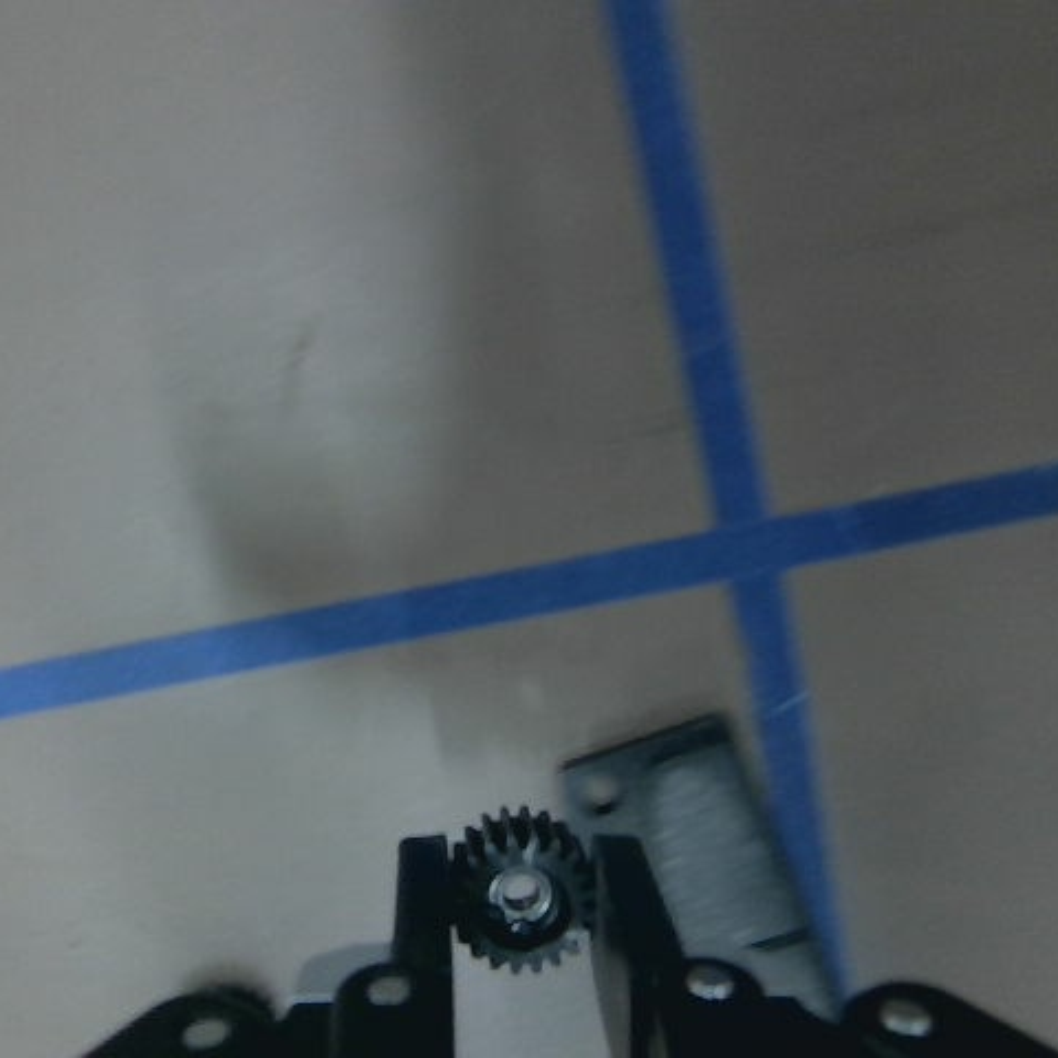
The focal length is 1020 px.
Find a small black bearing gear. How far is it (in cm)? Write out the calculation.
Position in the image: (525, 882)
Opposite edges: (520, 810), (527, 966)
Apparent span = √((527 - 520)² + (966 - 810)²) = 156 px
Actual span ≈ 2.3 cm
Depth = focal length × actual span / apparent span = 1020 × 2.3 / 156 = 15.0 cm
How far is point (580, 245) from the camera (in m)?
0.17
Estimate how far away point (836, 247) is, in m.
0.17
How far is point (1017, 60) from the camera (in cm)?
16.1
